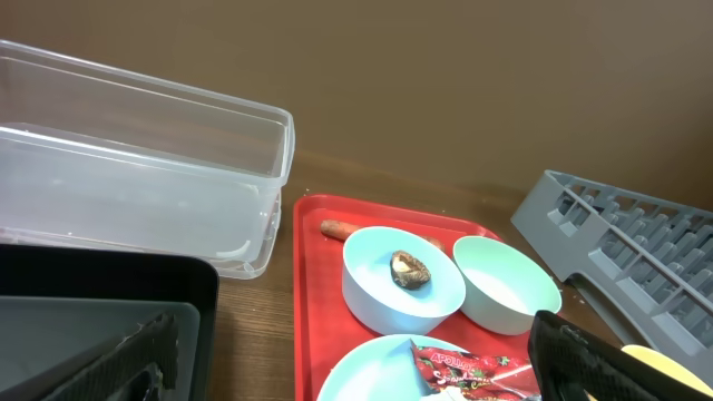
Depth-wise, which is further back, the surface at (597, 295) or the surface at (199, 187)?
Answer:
surface at (597, 295)
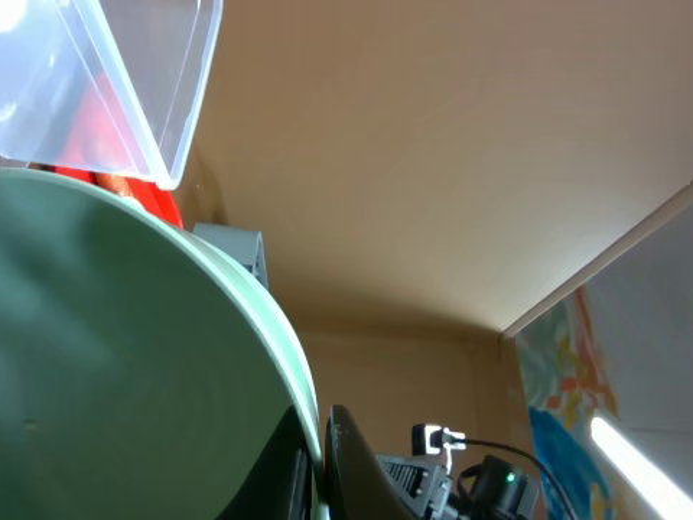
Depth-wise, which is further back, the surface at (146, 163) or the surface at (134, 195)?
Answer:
surface at (134, 195)
